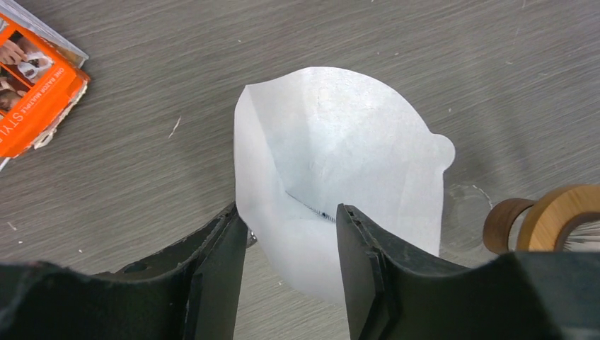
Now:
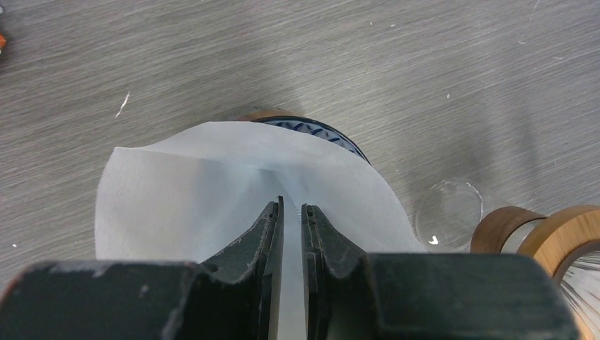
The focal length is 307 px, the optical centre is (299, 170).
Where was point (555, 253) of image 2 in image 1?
[553, 224]
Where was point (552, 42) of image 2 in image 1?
[536, 61]
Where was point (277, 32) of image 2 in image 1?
[300, 63]
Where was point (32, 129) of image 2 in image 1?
[102, 150]
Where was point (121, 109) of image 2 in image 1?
[173, 130]
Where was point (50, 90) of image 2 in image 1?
[118, 117]
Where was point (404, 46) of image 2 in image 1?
[407, 70]
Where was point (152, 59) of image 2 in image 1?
[200, 89]
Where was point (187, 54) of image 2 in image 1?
[228, 84]
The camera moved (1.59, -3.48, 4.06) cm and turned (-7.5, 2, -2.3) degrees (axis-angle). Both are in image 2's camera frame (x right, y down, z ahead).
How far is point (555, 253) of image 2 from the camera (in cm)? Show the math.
Match in image 1: (553, 224)
Lens distortion: small
Without the rotation = (553, 224) rotated by (7.5, -2, 2.3) degrees = (530, 192)
Parallax in y = 192 - 253 = -61 px
Pixels from centre = 192 - 170 = 22 px
Depth = (focal length × move down - pixels from centre × move ahead) / parallax = (307 × (-3.48) - 22 × 4.06) / (-61) = (-1068.36 - 89.32) / (-61) = -1157.68 / (-61) = 19.0 cm
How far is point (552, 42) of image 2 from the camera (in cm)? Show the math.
Match in image 1: (536, 61)
Lens distortion: small
Without the rotation = (536, 61) rotated by (7.5, -2, 2.3) degrees = (537, 27)
Parallax in x = 537 - 552 = -15 px
Pixels from centre = 537 - 299 = 238 px
Depth = (focal length × move right - pixels from centre × move ahead) / parallax = (307 × 1.59 - 238 × 4.06) / (-15) = (488.13 - 966.28) / (-15) = -478.15 / (-15) = 31.9 cm
